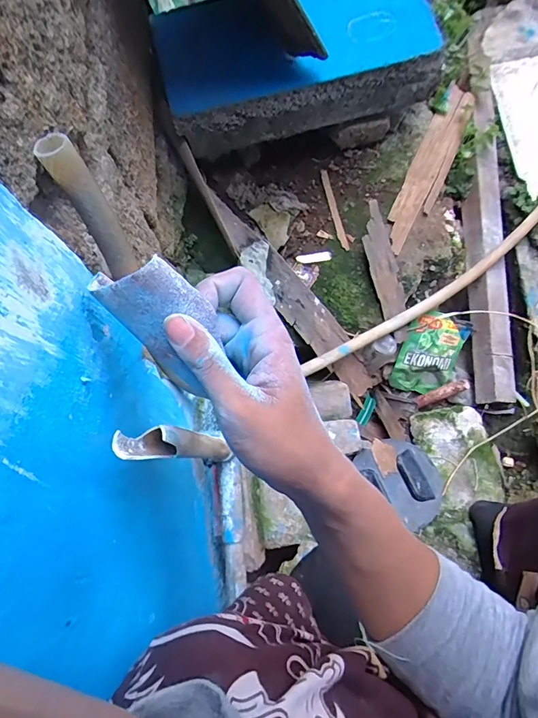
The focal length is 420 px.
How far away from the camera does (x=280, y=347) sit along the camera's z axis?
0.761ft

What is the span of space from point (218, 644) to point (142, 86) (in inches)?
24.13

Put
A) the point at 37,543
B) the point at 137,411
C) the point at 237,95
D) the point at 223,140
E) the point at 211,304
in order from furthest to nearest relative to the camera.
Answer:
the point at 237,95, the point at 223,140, the point at 137,411, the point at 211,304, the point at 37,543

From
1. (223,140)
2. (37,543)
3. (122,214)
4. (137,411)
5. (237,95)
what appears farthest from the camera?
(237,95)

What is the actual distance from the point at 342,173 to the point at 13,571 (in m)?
0.716

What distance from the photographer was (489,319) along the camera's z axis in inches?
26.51

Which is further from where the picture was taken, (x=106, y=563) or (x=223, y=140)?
(x=223, y=140)

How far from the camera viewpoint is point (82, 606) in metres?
0.212

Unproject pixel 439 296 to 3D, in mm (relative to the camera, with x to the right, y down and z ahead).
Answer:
(272, -99, 672)

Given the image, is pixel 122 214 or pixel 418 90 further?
pixel 418 90

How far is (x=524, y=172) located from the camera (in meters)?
0.746

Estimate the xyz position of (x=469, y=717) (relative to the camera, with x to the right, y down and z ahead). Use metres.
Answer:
(0.132, 0.235, 0.277)

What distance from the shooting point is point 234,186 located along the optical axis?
28.03 inches

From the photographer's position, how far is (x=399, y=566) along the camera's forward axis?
259 millimetres

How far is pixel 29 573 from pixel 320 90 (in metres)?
0.642

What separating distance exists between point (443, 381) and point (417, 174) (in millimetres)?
348

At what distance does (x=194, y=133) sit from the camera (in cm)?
60.7

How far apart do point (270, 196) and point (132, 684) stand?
665 millimetres

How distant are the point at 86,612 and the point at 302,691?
113 millimetres

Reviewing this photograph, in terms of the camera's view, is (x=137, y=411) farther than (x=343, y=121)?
No

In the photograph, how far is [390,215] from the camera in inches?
26.62

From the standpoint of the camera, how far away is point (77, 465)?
21.9 cm

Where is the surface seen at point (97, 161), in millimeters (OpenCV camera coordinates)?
(-153, -176, 375)
